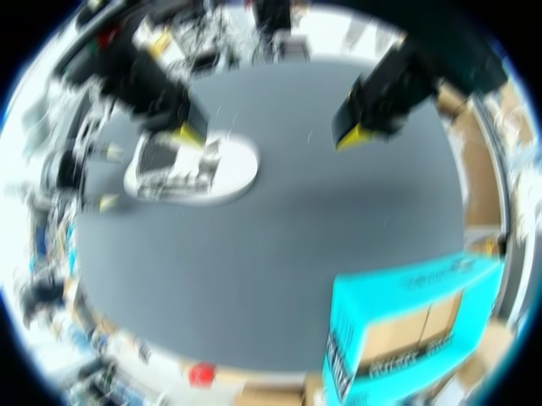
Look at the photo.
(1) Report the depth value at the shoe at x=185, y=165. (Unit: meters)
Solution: About 0.216 metres.
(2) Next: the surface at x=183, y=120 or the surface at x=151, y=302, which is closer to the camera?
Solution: The surface at x=183, y=120.
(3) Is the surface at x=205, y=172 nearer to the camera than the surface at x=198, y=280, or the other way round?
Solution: The surface at x=205, y=172.
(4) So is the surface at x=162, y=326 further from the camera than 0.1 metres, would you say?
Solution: Yes.
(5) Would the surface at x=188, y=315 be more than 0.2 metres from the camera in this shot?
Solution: Yes.
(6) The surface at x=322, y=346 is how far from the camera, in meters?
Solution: About 0.244 metres.
